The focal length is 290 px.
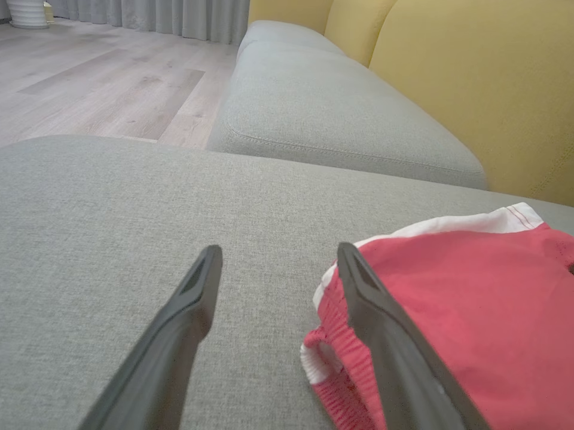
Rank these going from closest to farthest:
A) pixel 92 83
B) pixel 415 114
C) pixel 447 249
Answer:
pixel 447 249 < pixel 415 114 < pixel 92 83

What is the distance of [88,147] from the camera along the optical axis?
31.5cm

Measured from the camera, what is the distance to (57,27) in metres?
2.59

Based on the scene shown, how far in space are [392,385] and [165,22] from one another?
155.42 inches

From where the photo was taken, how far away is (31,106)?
3.923 ft

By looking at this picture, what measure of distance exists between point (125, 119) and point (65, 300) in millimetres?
1327

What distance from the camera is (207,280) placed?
8.6 cm

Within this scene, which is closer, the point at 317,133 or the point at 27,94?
the point at 317,133

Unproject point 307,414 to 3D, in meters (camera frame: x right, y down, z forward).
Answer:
(0.010, 0.095, 0.134)

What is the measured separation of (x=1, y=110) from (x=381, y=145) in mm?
1476

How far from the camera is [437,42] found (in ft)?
3.02

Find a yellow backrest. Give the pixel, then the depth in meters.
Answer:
(522, 89), 0.603 meters

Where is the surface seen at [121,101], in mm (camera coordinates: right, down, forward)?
(-809, -556, 1410)

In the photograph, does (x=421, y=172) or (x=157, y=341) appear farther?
(x=421, y=172)

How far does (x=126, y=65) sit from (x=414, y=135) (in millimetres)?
2058

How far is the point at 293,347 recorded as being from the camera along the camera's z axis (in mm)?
159

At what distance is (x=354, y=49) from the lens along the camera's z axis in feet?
5.30

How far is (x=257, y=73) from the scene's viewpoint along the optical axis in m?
0.80
